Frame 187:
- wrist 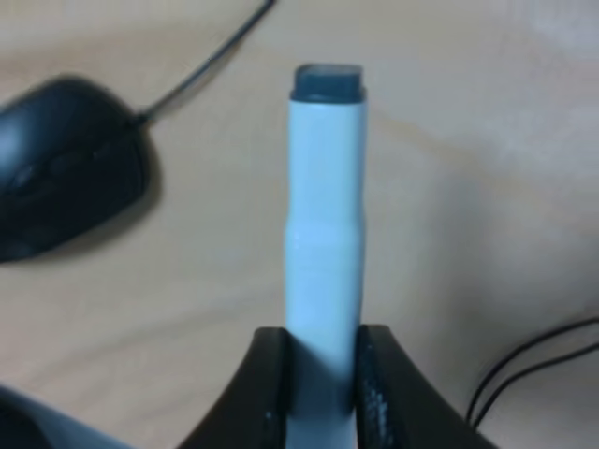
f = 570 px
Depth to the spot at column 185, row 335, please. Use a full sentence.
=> Relative to the camera, the spot at column 185, row 335 sits at a depth of 283 mm.
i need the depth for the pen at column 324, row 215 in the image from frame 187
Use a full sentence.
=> The camera's distance to the pen at column 324, row 215 in the image from frame 187 comes out to 100 mm.
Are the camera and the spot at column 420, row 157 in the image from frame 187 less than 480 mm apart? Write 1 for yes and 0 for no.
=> 1
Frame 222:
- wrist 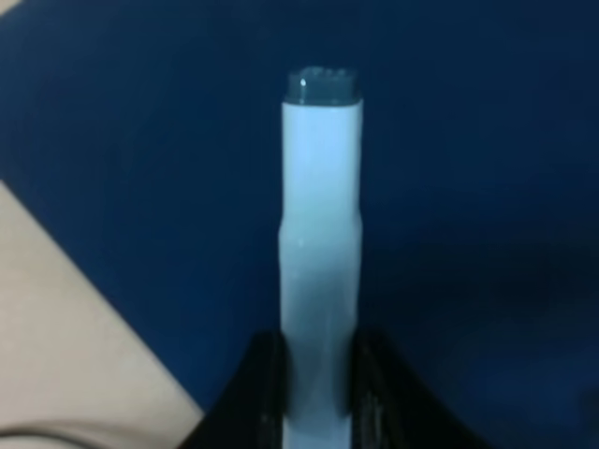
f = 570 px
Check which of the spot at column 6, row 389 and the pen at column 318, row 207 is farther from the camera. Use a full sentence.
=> In terms of distance to the camera, between the spot at column 6, row 389 and the pen at column 318, row 207 the larger belongs to the spot at column 6, row 389.
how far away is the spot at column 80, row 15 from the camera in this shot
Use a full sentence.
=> In this image, the depth of the spot at column 80, row 15 is roughly 129 mm.
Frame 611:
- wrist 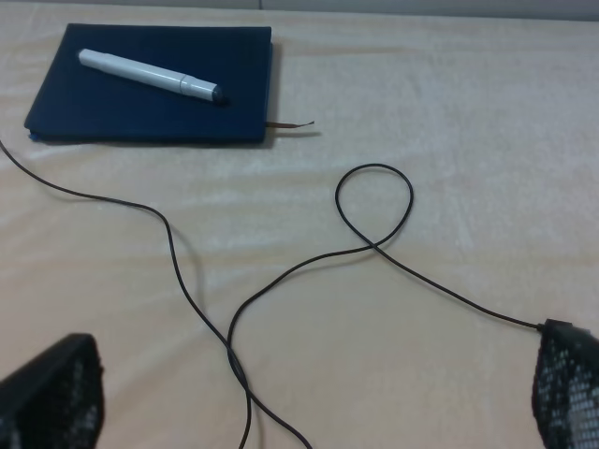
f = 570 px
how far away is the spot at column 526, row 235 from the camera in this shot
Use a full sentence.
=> From the lens, the spot at column 526, row 235 is about 442 mm away.
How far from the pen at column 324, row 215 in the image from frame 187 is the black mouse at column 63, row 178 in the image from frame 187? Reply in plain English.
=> Straight-line distance, the black mouse at column 63, row 178 in the image from frame 187 to the pen at column 324, row 215 in the image from frame 187: 179 mm.
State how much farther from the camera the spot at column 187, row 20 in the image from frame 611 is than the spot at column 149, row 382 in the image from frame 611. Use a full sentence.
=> The additional distance from the camera to the spot at column 187, row 20 in the image from frame 611, beyond the spot at column 149, row 382 in the image from frame 611, is 254 mm.
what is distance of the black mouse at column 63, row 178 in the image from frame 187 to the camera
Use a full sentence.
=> The black mouse at column 63, row 178 in the image from frame 187 has a depth from the camera of 244 mm.
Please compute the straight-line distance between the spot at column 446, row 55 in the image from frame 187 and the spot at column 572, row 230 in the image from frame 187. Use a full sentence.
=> Measured point to point, the spot at column 446, row 55 in the image from frame 187 and the spot at column 572, row 230 in the image from frame 187 are 96 mm apart.
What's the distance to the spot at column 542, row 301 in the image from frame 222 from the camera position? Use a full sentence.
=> From where the picture was taken, the spot at column 542, row 301 in the image from frame 222 is about 172 mm away.
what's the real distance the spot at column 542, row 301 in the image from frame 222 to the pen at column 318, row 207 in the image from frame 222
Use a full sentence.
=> Measured point to point, the spot at column 542, row 301 in the image from frame 222 and the pen at column 318, row 207 in the image from frame 222 are 103 mm apart.
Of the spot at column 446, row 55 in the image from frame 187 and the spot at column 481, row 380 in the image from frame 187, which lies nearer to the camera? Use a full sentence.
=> Of the spot at column 446, row 55 in the image from frame 187 and the spot at column 481, row 380 in the image from frame 187, the lower depth value goes to the spot at column 446, row 55 in the image from frame 187.
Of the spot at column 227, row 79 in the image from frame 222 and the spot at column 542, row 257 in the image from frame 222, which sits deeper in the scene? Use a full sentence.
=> When the spot at column 227, row 79 in the image from frame 222 and the spot at column 542, row 257 in the image from frame 222 are compared by camera distance, the farther is the spot at column 542, row 257 in the image from frame 222.
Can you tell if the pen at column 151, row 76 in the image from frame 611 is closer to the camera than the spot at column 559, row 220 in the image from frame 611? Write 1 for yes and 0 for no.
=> 0
